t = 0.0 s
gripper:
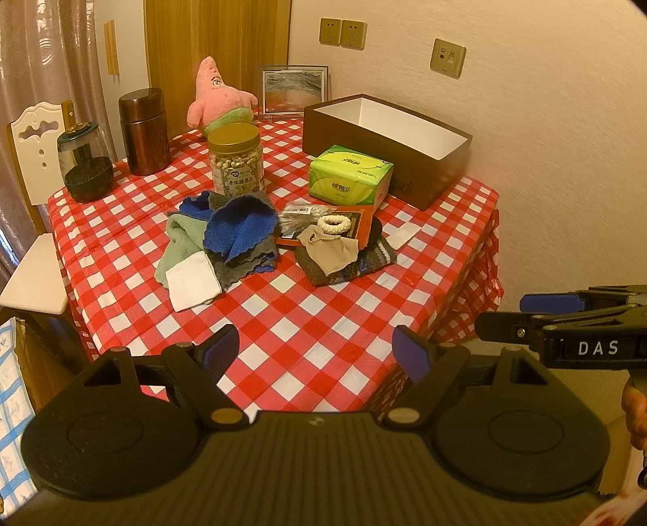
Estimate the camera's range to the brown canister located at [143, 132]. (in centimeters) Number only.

55.3

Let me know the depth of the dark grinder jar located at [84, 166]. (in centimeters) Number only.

48.8

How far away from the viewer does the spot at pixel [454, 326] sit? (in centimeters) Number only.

98.8

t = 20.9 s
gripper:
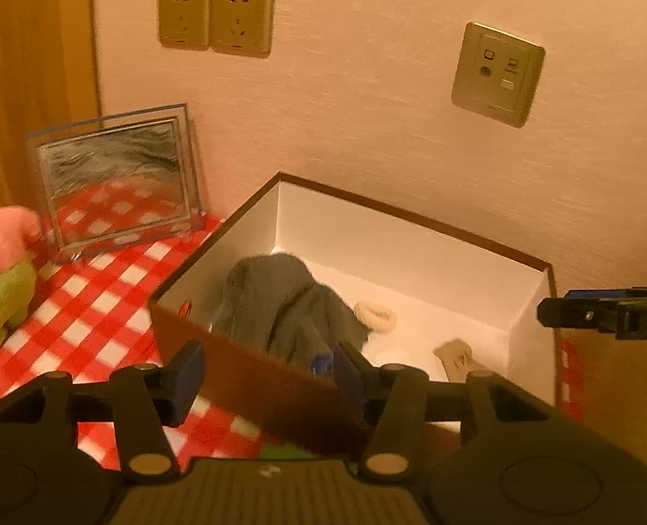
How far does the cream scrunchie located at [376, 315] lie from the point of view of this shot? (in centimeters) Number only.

44.9

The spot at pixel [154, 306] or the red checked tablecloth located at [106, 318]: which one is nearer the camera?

spot at pixel [154, 306]

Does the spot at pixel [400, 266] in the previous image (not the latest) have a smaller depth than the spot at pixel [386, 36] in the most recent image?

No.

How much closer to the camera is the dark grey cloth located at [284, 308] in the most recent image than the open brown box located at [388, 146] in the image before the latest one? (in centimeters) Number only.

15.3

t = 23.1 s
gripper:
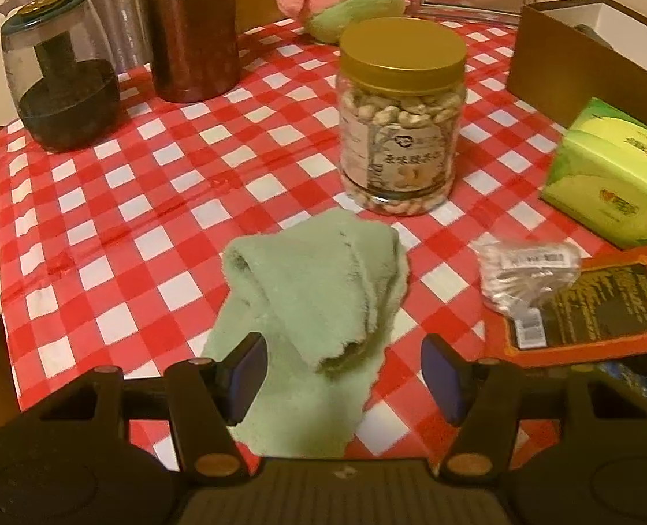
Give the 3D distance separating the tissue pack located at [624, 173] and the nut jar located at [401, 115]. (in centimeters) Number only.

18.4

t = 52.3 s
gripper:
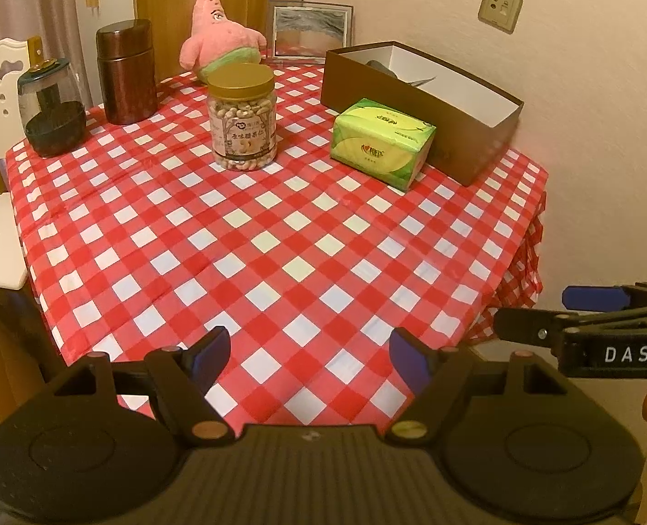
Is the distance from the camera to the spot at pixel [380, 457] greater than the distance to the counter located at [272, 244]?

No.

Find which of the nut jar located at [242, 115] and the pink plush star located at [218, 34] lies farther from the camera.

pink plush star

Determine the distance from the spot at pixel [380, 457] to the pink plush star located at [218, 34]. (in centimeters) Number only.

75.7

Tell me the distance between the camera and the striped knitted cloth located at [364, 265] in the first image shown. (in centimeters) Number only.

44.4

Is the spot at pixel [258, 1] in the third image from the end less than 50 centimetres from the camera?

Yes.

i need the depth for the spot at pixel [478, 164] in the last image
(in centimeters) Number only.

49.1

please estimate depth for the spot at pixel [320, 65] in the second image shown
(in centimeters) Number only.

41.4

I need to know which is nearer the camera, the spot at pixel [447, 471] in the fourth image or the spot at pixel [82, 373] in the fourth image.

spot at pixel [447, 471] in the fourth image

